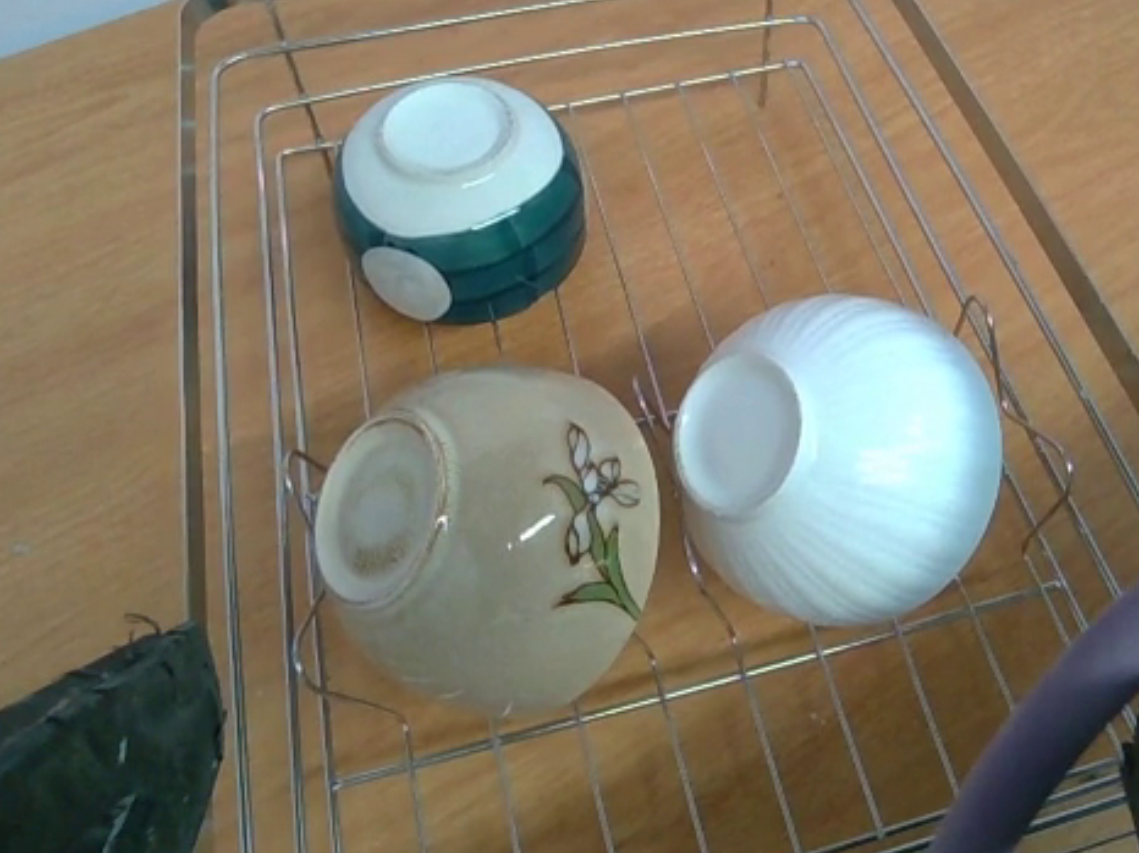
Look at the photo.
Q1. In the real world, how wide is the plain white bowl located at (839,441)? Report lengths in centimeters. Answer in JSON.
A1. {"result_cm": 10.4}

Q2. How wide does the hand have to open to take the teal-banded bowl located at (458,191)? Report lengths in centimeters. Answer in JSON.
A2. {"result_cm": 10.4}

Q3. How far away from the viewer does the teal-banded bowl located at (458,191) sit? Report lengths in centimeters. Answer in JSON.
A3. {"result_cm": 38.6}

